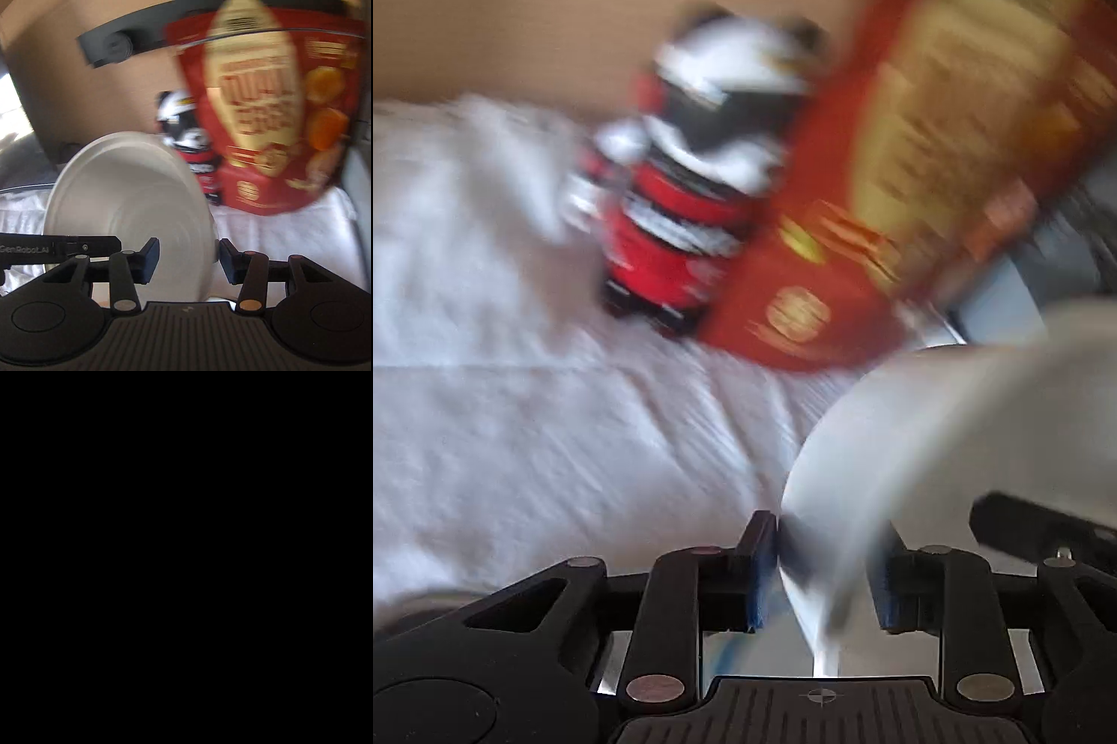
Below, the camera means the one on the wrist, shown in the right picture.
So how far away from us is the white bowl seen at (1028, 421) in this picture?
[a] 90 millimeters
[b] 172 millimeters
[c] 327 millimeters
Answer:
b
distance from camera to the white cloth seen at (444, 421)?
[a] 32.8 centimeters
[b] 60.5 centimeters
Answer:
a
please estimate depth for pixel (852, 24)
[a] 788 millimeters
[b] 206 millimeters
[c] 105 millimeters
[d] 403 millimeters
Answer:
b
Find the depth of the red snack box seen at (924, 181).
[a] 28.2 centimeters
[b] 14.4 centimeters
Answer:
a
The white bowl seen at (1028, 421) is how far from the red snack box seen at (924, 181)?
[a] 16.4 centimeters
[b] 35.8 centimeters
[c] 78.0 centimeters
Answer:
a
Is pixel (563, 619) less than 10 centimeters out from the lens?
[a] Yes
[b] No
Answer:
a
